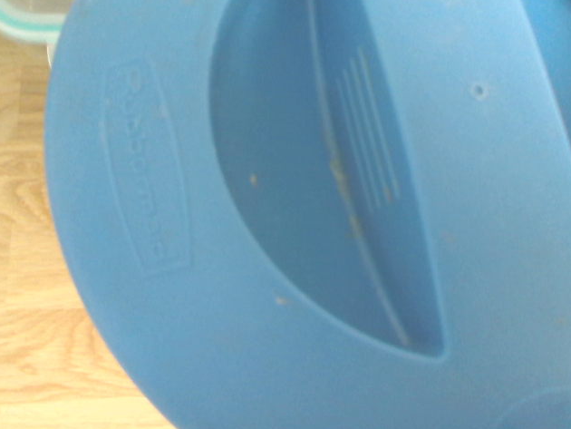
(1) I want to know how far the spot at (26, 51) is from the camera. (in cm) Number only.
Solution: 34.7
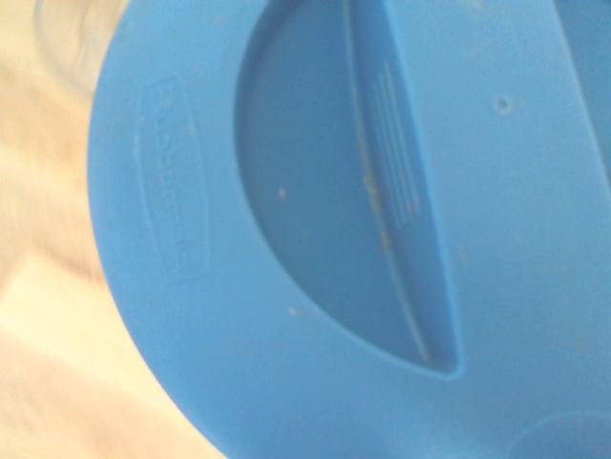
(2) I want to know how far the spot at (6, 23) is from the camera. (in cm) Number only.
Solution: 40.5
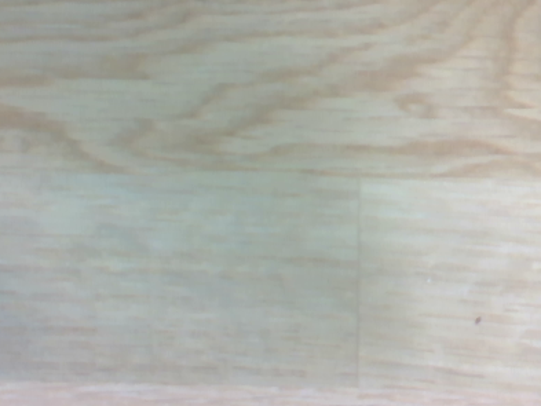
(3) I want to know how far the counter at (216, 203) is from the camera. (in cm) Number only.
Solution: 20.4
